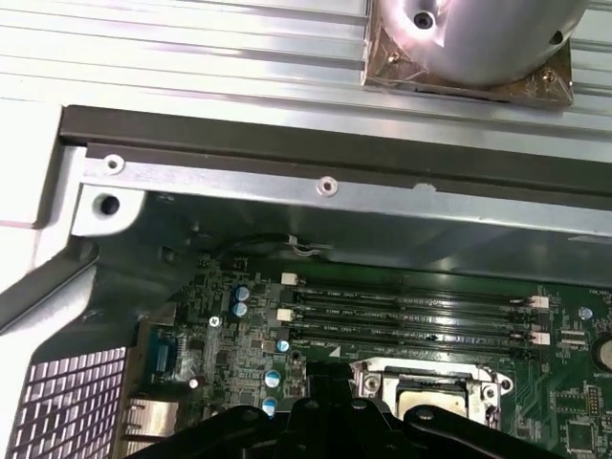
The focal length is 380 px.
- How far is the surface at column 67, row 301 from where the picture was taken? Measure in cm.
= 9.5
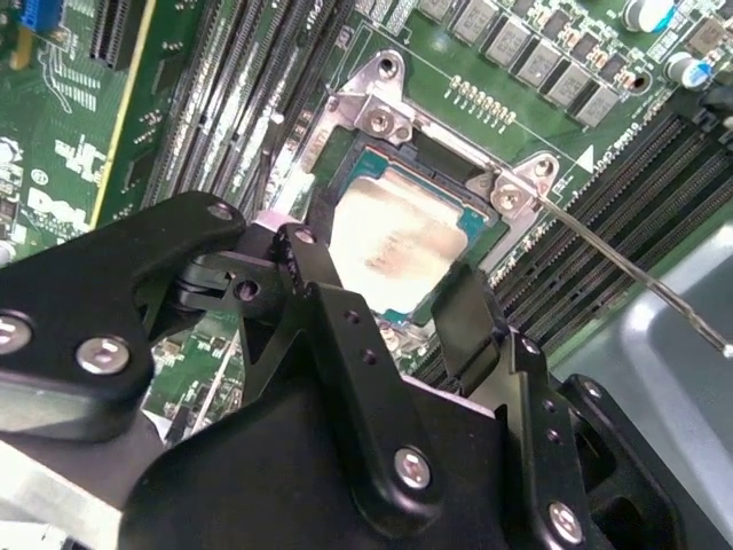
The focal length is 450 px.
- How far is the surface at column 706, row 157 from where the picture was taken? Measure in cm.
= 13.2
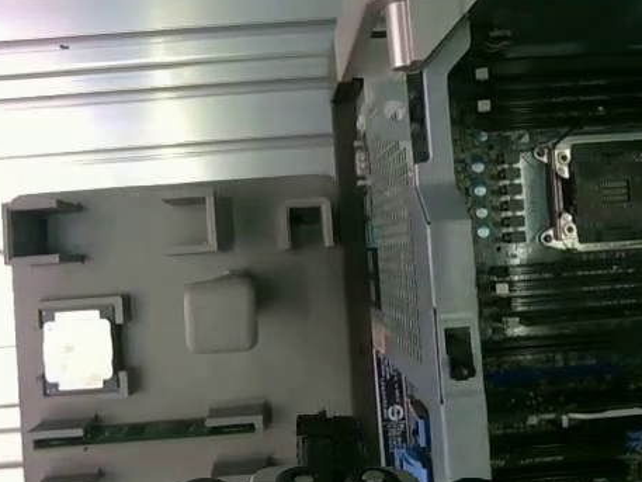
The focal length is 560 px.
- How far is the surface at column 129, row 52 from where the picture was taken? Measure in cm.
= 36.9
